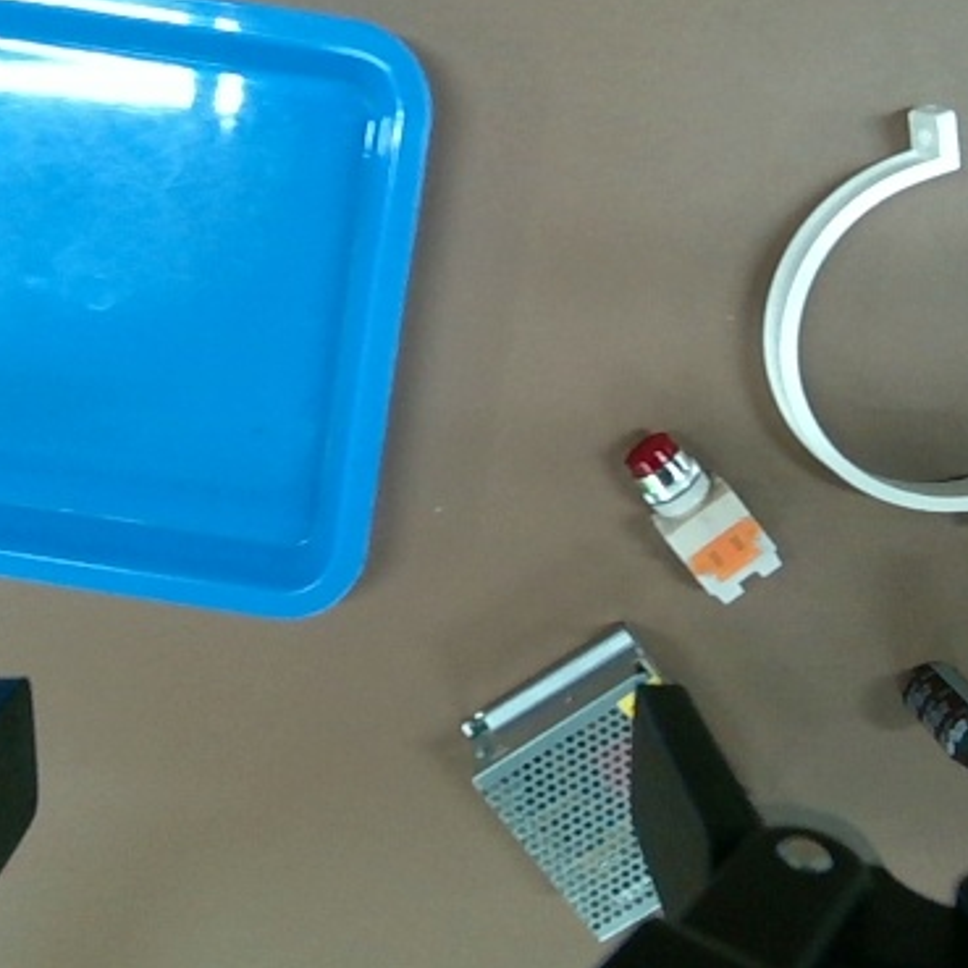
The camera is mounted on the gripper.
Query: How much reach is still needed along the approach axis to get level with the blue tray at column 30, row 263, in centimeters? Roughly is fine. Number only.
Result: 31
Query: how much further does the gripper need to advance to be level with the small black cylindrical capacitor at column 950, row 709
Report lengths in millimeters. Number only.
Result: 290
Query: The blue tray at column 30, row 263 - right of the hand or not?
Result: No
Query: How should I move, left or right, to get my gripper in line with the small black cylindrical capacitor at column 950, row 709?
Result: right
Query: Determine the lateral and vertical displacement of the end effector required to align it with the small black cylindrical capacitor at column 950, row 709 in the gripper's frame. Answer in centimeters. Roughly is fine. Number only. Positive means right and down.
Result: [26, 13]
